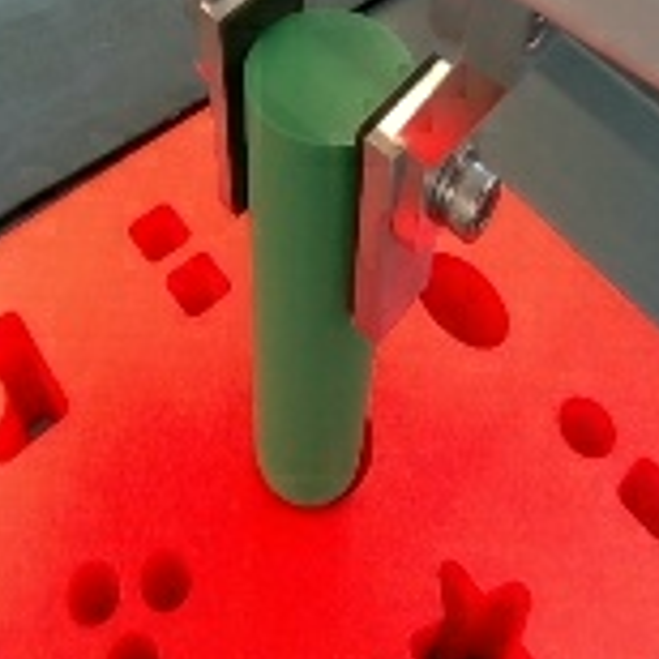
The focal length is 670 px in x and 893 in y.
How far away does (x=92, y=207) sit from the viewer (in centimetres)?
24.6

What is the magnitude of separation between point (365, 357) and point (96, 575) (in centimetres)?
9.1

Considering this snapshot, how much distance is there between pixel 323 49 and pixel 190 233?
0.410 feet

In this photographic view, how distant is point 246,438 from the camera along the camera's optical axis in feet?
0.669

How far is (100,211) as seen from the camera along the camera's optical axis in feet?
0.803

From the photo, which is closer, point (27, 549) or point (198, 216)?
point (27, 549)

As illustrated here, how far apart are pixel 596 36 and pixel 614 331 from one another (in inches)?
7.06

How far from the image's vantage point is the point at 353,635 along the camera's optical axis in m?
0.178

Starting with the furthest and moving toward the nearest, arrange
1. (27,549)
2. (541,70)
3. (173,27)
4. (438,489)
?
(541,70)
(173,27)
(438,489)
(27,549)

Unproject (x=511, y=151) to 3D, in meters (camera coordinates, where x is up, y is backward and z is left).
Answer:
(0.069, -0.357, -0.094)

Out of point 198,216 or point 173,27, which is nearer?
point 198,216

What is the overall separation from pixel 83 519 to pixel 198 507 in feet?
0.109

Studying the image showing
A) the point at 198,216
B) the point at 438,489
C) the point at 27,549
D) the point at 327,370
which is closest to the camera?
the point at 327,370

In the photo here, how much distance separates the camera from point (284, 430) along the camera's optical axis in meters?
0.171

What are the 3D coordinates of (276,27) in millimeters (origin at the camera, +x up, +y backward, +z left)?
(44, -132, 11)

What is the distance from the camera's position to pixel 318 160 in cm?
11.8

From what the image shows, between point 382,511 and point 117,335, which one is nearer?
point 382,511

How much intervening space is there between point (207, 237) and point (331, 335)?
10.9cm

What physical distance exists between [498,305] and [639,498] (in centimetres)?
6.6

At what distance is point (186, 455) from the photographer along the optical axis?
199 millimetres

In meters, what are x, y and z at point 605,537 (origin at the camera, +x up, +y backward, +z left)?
(-0.046, -0.199, -0.081)

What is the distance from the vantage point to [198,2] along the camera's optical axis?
0.125 meters

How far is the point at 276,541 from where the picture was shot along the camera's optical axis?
7.42 inches
